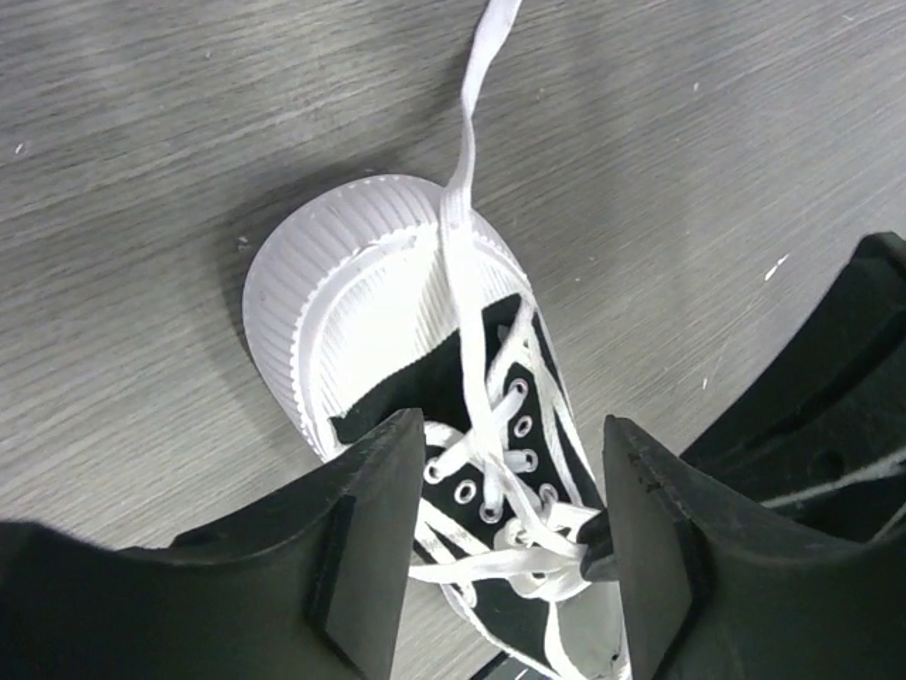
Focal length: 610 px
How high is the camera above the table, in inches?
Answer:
7
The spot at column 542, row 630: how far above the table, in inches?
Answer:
3
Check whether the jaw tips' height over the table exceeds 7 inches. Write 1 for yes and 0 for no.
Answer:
0
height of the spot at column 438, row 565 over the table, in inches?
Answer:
2
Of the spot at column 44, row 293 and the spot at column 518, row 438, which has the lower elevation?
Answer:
spot at column 44, row 293
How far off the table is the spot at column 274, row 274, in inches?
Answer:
1
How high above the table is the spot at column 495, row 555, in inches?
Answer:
3
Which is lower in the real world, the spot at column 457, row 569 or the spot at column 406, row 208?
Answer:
spot at column 406, row 208
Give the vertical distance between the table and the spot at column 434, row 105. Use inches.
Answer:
0
